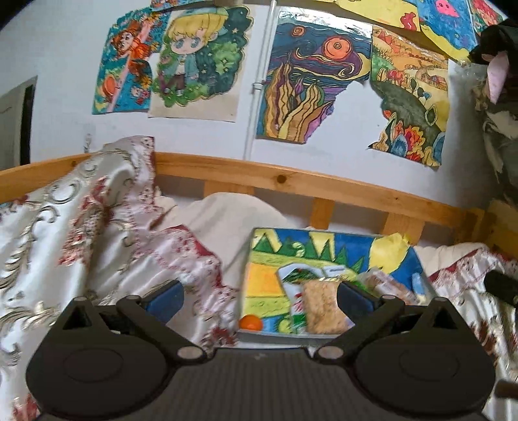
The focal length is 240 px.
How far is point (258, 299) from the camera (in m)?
0.381
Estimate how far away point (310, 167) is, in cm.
58.2
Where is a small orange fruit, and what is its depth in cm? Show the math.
Location: (251, 322)
Opposite edges: (239, 321), (262, 323)
Size in pixels = sqrt((262 - 239)^2 + (323 - 321)^2) = 23 px
Physical size ≈ 3.2 cm
Depth = focal length * physical size / size in pixels = 240 * 3.2 / 23 = 33.4 cm
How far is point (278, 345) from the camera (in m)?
0.298
